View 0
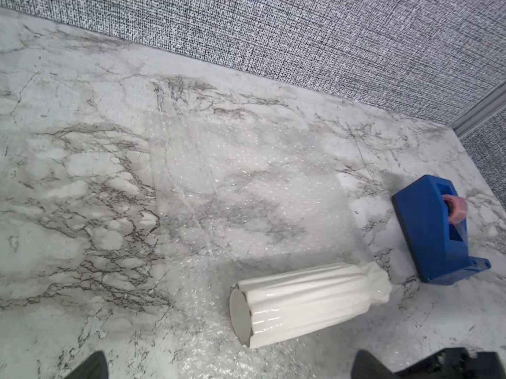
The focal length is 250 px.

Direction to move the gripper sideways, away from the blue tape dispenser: left.
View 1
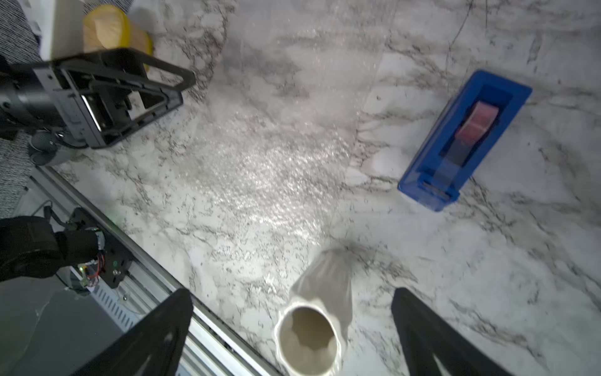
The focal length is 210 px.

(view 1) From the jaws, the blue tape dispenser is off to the right as seen in the photo.
